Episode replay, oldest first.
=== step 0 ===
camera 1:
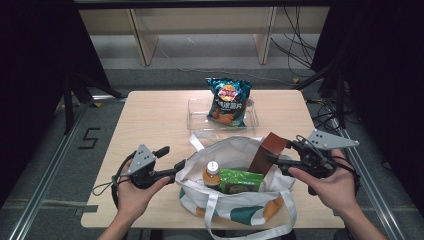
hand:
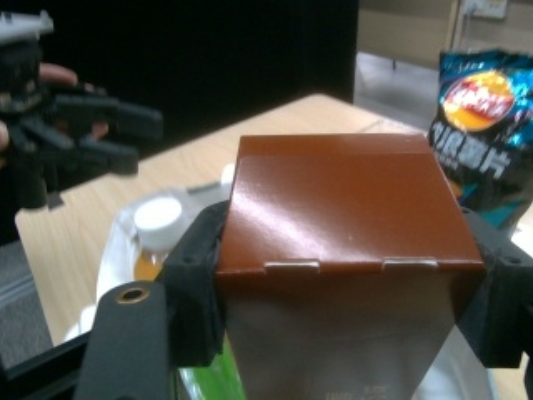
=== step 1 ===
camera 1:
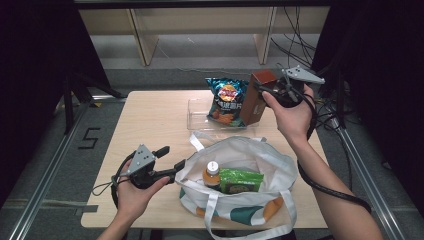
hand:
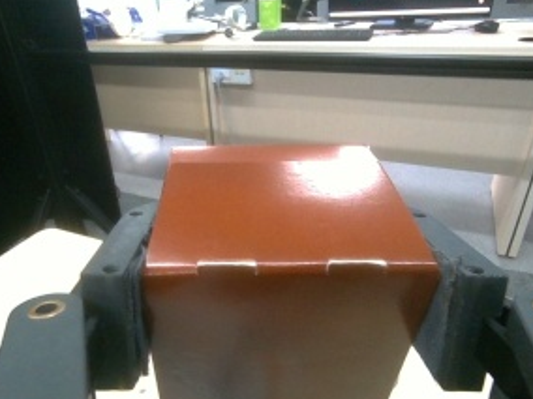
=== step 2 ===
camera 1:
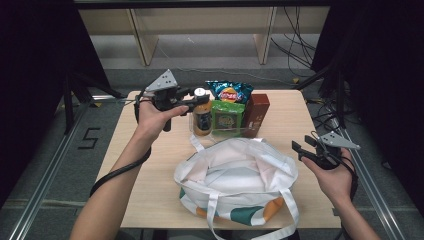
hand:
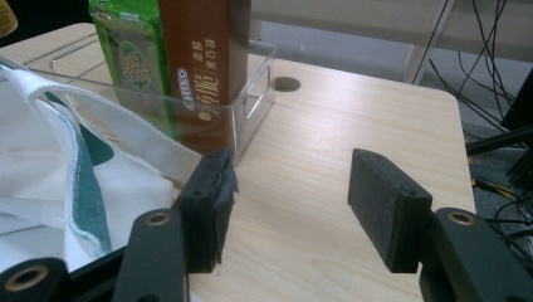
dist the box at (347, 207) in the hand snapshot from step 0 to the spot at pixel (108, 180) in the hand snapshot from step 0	0.575 m
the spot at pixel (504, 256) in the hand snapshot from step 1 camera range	1.582 m
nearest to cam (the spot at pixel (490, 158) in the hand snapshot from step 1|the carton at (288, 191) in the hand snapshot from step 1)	The carton at (288, 191) in the hand snapshot from step 1
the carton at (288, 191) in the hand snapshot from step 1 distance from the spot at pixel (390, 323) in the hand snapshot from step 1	0.035 m
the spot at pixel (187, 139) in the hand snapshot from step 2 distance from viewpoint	0.283 m
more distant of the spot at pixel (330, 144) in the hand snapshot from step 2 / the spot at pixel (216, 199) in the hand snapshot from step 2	The spot at pixel (330, 144) in the hand snapshot from step 2
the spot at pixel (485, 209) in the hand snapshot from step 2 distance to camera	1.095 m
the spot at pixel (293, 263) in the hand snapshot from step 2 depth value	0.220 m
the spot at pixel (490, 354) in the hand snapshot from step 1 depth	0.074 m
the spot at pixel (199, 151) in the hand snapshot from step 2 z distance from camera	0.292 m
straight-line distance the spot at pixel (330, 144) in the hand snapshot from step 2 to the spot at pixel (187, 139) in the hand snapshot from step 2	0.163 m
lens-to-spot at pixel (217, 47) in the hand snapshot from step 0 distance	1.418 m
